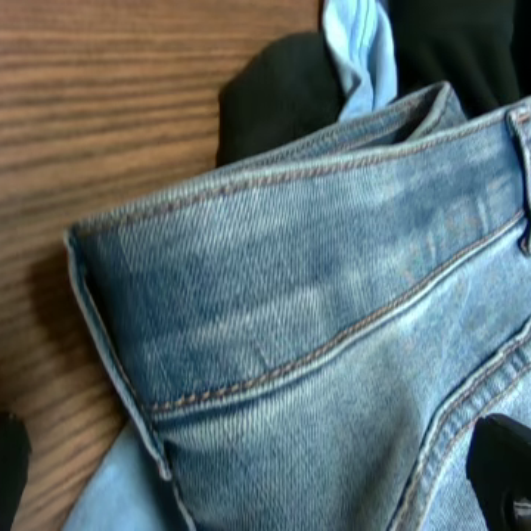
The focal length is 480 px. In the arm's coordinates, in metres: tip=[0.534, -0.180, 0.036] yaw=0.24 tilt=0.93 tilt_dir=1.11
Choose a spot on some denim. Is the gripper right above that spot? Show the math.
Denim: at (348, 295)
Going straight down, the gripper lands at: (247, 439)
Error right in the picture: about 0.016 m
Error up in the picture: about 0.029 m
Picture right, in the arm's axes = (cos(yaw), sin(yaw)) = (cos(0.24), sin(0.24)) = (0.971, 0.238)
Picture up, in the arm's axes = (-sin(yaw), cos(yaw)) = (-0.238, 0.971)
Move = error right * picture right + error up * picture up = 0.016 * (0.971, 0.238) + 0.029 * (-0.238, 0.971) = (0.009, 0.032) m
Goal = tip + move = (0.534, -0.180) + (0.009, 0.032) = (0.543, -0.148) m
Length of the move = sqrt(0.009^2 + 0.032^2) = 0.033 m
Lined up (within 0.02 m)? 0.033 >= 0.02, so no
